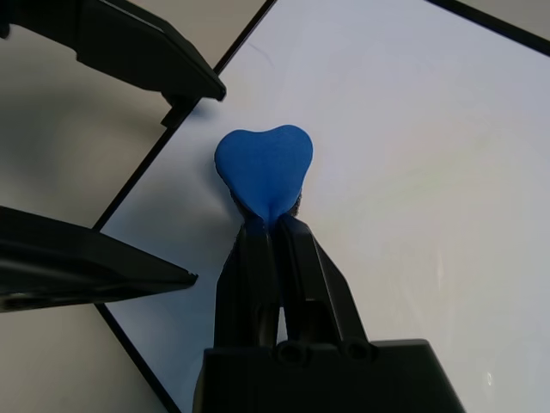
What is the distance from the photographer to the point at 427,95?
18.0 cm

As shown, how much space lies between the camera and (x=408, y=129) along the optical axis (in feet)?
0.585

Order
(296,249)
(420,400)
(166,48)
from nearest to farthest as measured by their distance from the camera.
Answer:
(420,400) → (296,249) → (166,48)

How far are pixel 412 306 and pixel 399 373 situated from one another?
0.106 meters

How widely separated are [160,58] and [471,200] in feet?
0.519

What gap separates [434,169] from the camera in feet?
0.562

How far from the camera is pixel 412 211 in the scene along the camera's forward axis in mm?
169

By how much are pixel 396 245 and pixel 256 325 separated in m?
0.111

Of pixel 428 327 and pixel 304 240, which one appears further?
pixel 428 327

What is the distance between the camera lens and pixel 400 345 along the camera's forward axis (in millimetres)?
69

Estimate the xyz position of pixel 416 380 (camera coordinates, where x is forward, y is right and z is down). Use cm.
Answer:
(6.3, 2.7, 3.3)

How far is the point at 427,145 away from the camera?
0.175 m

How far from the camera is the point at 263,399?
0.060m

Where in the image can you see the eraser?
(263, 168)

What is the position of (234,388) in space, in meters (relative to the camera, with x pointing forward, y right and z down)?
(0.061, -0.007, 0.033)

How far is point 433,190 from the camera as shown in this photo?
16.9cm

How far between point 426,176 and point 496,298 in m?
0.065

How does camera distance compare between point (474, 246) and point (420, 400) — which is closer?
point (420, 400)
